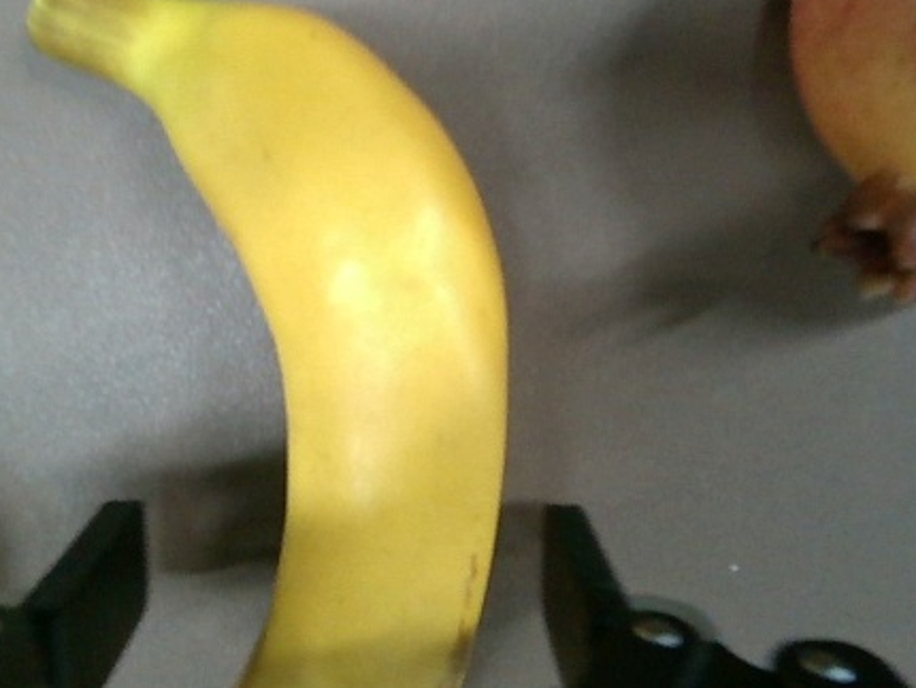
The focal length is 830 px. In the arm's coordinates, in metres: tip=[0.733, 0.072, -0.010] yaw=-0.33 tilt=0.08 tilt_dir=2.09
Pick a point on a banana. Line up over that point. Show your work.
Banana: at (346, 348)
Going straight down, the gripper lands at: (342, 561)
Gap right in the picture ≈ 0.007 m
Gap up in the picture ≈ 0.050 m
Picture right, in the arm's axes = (cos(yaw), sin(yaw)) = (cos(-0.33), sin(-0.33)) = (0.946, -0.324)
Picture up, in the arm's axes = (-sin(yaw), cos(yaw)) = (0.324, 0.946)
Move = gap right × picture right + gap up × picture up = 0.007 × (0.946, -0.324) + 0.050 × (0.324, 0.946) = (0.023, 0.045) m
Goal = tip + move = (0.733, 0.072) + (0.023, 0.045) = (0.756, 0.117) m
Distance to move = √(0.023² + 0.045²) = 0.051 m
Lined up to begin with (within 0.02 m)? 0.051 ≥ 0.02, so no
